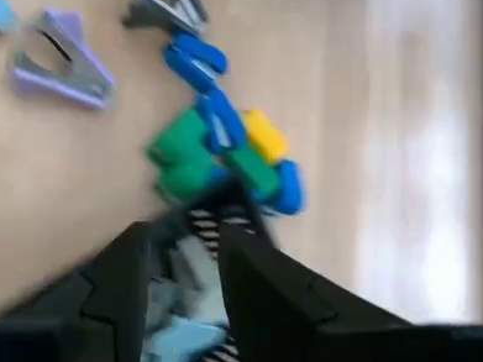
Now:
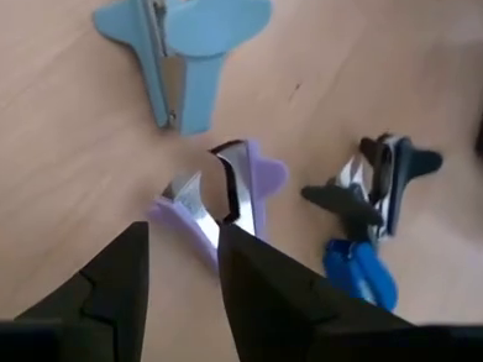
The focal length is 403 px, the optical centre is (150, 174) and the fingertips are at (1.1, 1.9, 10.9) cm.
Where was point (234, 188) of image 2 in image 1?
[59, 45]
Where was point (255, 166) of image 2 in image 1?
[59, 22]
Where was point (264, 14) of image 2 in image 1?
out of view
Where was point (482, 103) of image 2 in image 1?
out of view
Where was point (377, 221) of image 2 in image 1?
[184, 16]
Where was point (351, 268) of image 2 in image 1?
[181, 55]
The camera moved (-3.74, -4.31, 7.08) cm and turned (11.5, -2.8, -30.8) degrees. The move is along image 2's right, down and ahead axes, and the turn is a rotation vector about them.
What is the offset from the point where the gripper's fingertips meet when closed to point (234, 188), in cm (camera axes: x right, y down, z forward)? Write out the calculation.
In image 1: (59, 45)
Lens distortion: small
With the camera's turn undone = (59, 45) rotated by (-11.5, 2.8, 30.8) degrees = (136, 105)
Parallax in x = 136 - 234 = -98 px
Pixels from centre = 136 - 150 = -14 px
Depth = (focal length × move right - pixels from centre × move ahead) / parallax = (403 × (-3.74) - (-14) × 7.08) / (-98) = (-1507.22 - (-99.12)) / (-98) = -1408.1 / (-98) = 14.4 cm
Right of the camera = (x - centre x) × depth / focal length = (234 - 150) × 14.4 / 403 = 3.0 cm
Down from the camera = (y - centre y) × depth / focal length = (188 - 174) × 14.4 / 403 = 0.5 cm
From the fingertips = (right, down, depth) - fingertips = (3.0, 0.5, 14.4) - (1.1, 1.9, 10.9) = (1.9, -1.4, 3.5) cm
Between the fingers? no
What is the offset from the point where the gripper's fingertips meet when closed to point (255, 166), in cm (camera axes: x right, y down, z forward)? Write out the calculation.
In image 1: (59, 22)
Lens distortion: small
With the camera's turn undone = (59, 22) rotated by (-11.5, 2.8, 30.8) degrees = (148, 88)
Parallax in x = 148 - 255 = -107 px
Pixels from centre = 148 - 150 = -2 px
Depth = (focal length × move right - pixels from centre × move ahead) / parallax = (403 × (-3.74) - (-2) × 7.08) / (-107) = (-1507.22 - (-14.16)) / (-107) = -1493.06 / (-107) = 14.0 cm
Right of the camera = (x - centre x) × depth / focal length = (255 - 150) × 14.0 / 403 = 3.6 cm
Down from the camera = (y - centre y) × depth / focal length = (166 - 174) × 14.0 / 403 = -0.3 cm
From the fingertips = (right, down, depth) - fingertips = (3.6, -0.3, 14.0) - (1.1, 1.9, 10.9) = (2.5, -2.2, 3.1) cm
Between the fingers? no
